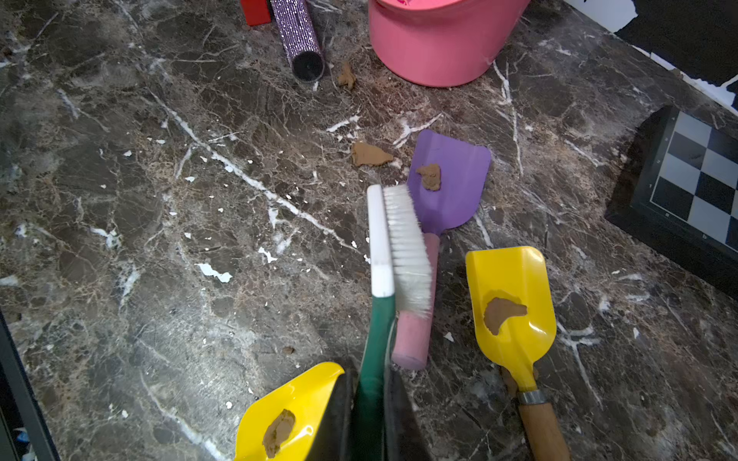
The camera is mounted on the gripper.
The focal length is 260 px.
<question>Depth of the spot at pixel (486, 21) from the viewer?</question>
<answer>I'd say 9.0 inches.</answer>
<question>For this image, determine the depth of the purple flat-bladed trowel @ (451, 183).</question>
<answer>9.8 inches or so.</answer>
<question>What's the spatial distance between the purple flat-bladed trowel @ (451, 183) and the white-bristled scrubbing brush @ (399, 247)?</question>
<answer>Best guess: 5.8 inches.</answer>
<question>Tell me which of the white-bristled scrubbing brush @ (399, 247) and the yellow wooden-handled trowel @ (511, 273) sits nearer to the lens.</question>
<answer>The nearer one is the white-bristled scrubbing brush.</answer>
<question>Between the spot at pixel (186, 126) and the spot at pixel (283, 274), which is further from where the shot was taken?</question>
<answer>The more distant is the spot at pixel (186, 126).</answer>
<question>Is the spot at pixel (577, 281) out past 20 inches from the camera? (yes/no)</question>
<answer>no</answer>
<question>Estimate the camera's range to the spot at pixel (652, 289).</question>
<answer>Depth: 9.3 inches.</answer>
